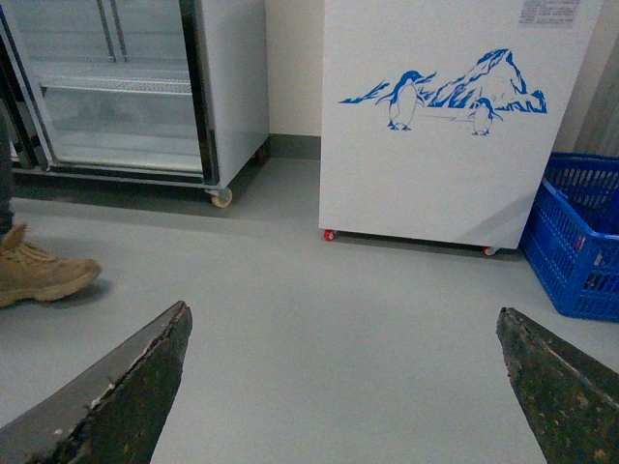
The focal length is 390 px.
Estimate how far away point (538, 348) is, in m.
0.083
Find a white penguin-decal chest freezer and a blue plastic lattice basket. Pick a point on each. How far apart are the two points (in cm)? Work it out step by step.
White penguin-decal chest freezer: pixel (446, 96), depth ~ 78.5 cm
Blue plastic lattice basket: pixel (571, 239), depth ~ 79.0 cm
Gap in the image plane ~ 39.2 cm
Depth gap = 79.0 - 78.5 = 0.5 cm
Distance = sqrt(gap in the image plane**2 + depth gap**2) = sqrt(39.2**2 + 0.5**2) = 39.2 cm
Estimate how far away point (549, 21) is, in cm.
69.2
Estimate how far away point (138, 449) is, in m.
0.076
